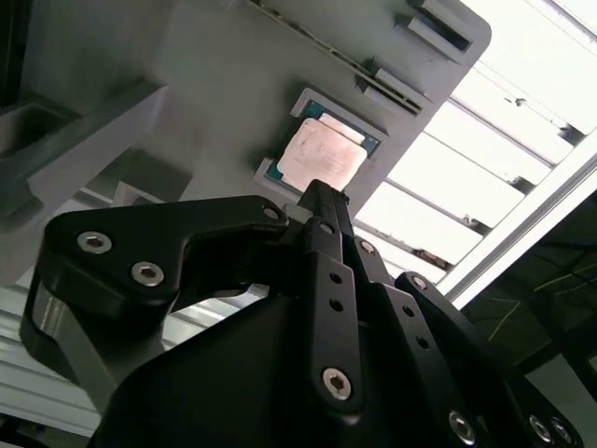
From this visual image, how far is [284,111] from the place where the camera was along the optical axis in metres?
0.217

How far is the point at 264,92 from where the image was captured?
0.693ft

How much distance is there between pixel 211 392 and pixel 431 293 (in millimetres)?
82

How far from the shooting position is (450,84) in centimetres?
20.5

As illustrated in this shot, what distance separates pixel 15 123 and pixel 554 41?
0.297m

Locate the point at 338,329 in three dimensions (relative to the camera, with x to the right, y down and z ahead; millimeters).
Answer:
(9, 23, 78)

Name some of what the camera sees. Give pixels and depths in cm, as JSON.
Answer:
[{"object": "chip", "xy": [320, 153], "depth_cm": 21.5}]

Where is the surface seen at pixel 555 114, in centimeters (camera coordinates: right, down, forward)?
(15.7, -6.5, 22.1)

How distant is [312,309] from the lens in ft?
0.262

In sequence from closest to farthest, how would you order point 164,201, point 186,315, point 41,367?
point 164,201 → point 186,315 → point 41,367

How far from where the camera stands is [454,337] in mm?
103

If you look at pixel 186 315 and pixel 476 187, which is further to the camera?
pixel 186 315

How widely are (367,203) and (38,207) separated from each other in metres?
0.194

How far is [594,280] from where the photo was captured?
4.234 feet

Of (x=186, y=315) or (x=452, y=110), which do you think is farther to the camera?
(x=186, y=315)

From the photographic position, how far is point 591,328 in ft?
4.509

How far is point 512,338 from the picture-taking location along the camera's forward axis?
1.473 meters

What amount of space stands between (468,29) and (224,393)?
184mm
